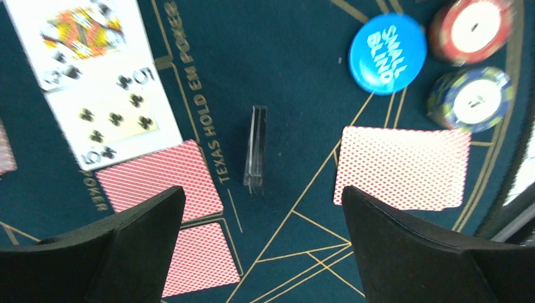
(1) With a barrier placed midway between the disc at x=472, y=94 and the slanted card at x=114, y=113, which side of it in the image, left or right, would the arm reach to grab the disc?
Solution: right
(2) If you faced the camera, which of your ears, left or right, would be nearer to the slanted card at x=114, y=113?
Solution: right
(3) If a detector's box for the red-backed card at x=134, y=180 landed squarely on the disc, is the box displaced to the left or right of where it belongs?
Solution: right
